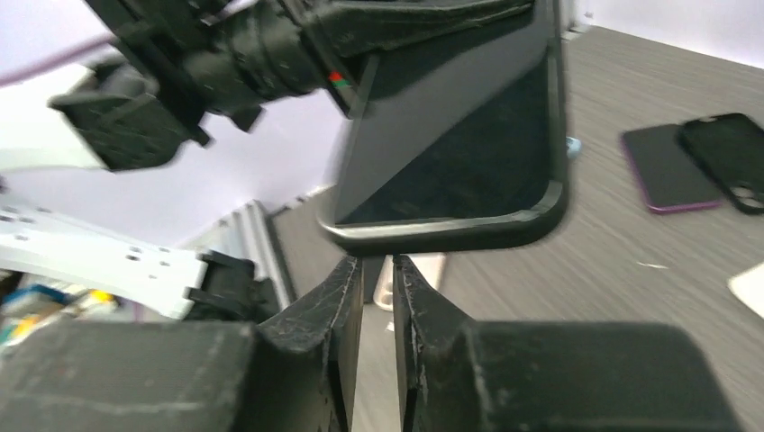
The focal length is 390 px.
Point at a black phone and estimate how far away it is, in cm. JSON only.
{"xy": [452, 184], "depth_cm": 10.8}
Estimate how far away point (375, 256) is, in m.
0.116
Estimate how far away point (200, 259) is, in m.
0.433
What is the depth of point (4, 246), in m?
0.334
